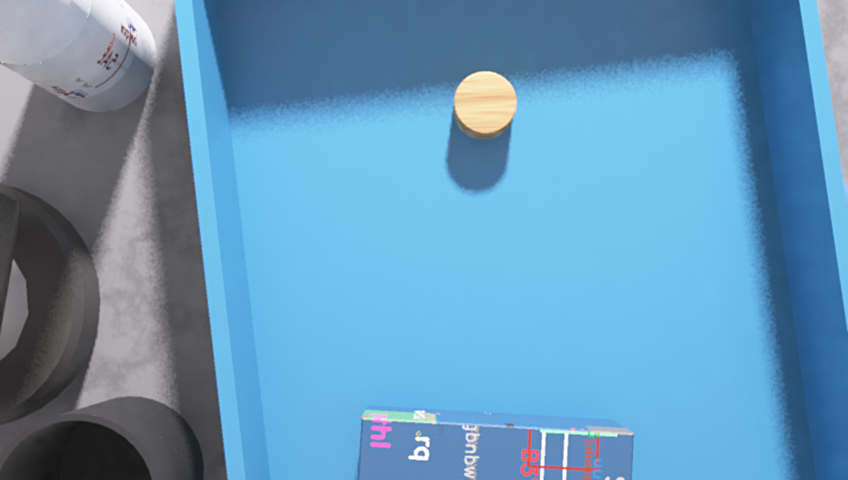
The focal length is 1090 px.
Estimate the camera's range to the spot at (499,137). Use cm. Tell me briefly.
The spot at (499,137) sits 58.1 cm from the camera.
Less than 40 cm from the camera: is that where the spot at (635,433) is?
no
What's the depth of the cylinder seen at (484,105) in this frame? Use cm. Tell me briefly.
Relative to the camera, the cylinder seen at (484,105) sits at a depth of 56.2 cm.
